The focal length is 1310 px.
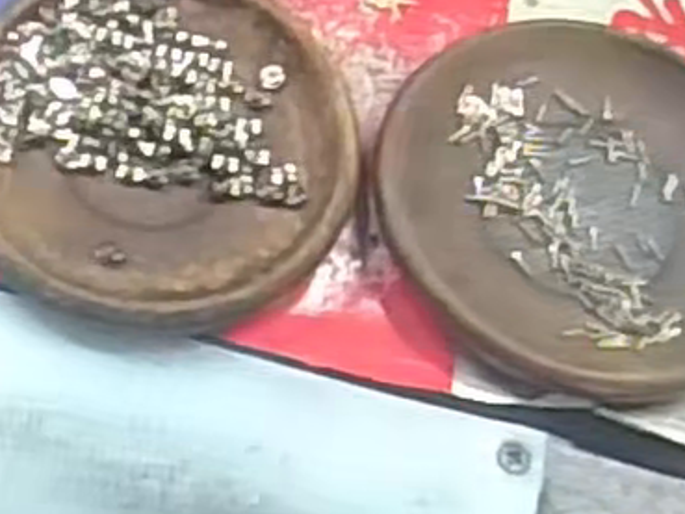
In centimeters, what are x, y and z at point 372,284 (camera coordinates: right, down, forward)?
(0.8, 0.7, 36.1)

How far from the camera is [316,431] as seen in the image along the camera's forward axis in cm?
33.8

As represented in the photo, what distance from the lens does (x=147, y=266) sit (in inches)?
13.51

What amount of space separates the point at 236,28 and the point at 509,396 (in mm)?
130

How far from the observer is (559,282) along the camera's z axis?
368mm

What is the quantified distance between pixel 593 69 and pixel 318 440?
143mm

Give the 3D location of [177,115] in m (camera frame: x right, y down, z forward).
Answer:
(-0.046, -0.040, 0.365)

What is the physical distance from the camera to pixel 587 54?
39.7 centimetres

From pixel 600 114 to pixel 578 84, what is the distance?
0.011 m

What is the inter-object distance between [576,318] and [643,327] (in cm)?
1.7

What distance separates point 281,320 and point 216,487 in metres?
0.049

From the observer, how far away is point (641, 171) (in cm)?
38.9

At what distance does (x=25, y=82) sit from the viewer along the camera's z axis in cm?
35.6

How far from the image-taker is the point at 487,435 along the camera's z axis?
1.135 feet

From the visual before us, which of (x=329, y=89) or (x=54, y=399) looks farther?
(x=329, y=89)

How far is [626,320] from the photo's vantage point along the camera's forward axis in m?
0.362

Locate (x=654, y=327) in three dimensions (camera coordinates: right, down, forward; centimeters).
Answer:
(8.1, 1.8, 36.1)

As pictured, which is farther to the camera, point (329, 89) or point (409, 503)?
point (329, 89)

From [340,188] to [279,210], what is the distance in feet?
0.059

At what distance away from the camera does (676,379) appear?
0.350m
